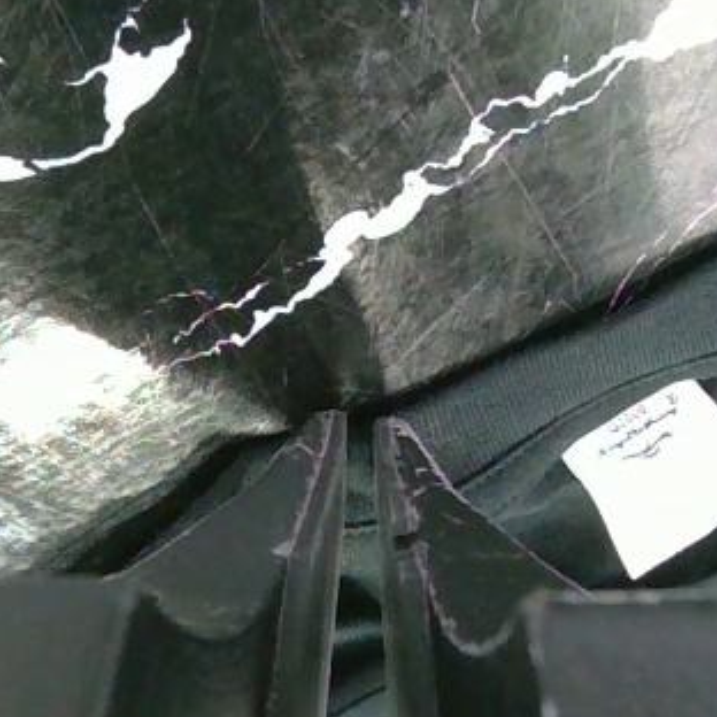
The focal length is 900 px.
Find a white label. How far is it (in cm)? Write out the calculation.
Location: (669, 467)
Opposite edges: (628, 412), (703, 535)
Size in the image = √((703 - 628)² + (535 - 412)²) = 144 px
Physical size ≈ 2.7 cm
Depth = focal length · physical size / size in the image = 900 · 2.7 / 144 = 16.9 cm
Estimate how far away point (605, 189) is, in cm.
13.6
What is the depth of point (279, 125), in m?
0.112
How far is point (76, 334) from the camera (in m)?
0.123
